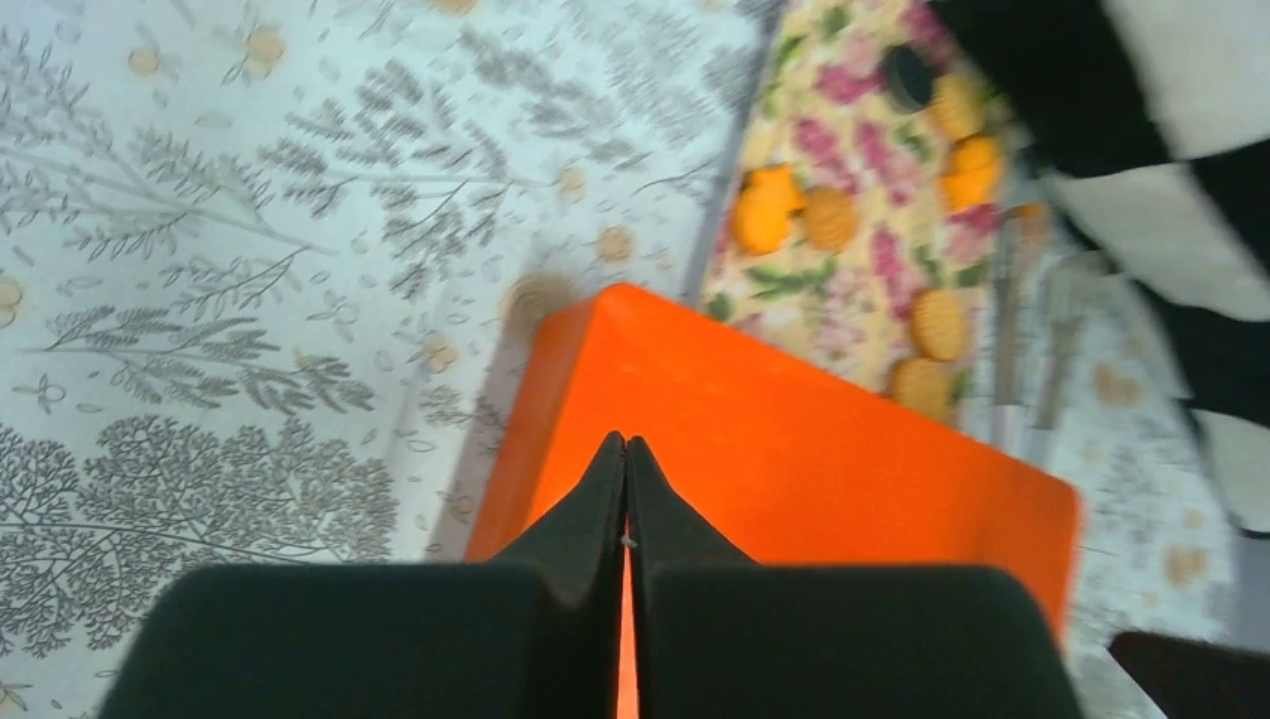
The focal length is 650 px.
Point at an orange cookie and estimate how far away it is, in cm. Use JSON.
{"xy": [918, 378], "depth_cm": 40.7}
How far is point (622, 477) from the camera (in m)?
0.116
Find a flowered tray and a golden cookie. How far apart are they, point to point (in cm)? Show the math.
Flowered tray: pixel (813, 300), depth ≈ 38.5 cm
Golden cookie: pixel (936, 325), depth ≈ 42.0 cm
Offset across the image ≈ 9.2 cm
Depth offset = 42.0 - 38.5 = 3.5 cm
Total distance = √(offset across the image² + depth offset²) = √(9.2² + 3.5²) = 9.8 cm
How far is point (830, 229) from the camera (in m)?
0.381
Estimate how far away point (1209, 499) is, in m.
0.598
